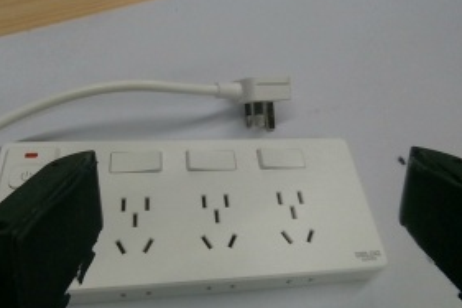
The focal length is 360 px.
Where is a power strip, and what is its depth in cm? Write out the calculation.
Position in the image: (235, 214)
Edge pixels: (185, 142), (187, 294)
Size in pixels = sqrt((187 - 185)**2 + (294 - 142)**2) = 152 px
Actual size ~ 8.6 cm
Distance from the camera = focal length * actual size / size in pixels = 360 * 8.6 / 152 = 20.4 cm
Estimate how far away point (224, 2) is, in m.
0.35
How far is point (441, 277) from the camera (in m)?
0.22
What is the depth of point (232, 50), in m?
0.31
